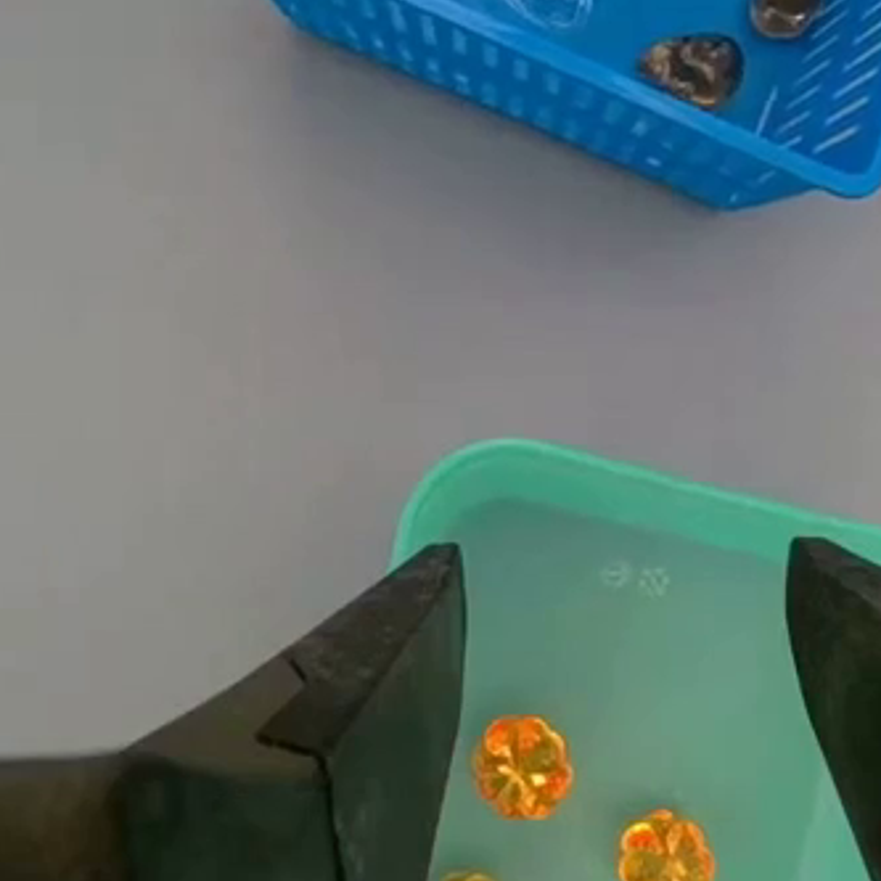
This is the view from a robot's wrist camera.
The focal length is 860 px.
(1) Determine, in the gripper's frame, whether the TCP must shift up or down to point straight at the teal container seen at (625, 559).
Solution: Down.
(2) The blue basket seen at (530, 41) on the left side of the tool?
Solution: Yes.
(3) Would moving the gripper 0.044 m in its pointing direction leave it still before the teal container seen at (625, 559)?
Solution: Yes.
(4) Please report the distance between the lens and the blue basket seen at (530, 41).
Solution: Around 0.164 m.
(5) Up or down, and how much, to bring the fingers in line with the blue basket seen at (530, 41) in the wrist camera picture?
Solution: Up 0.072 m.
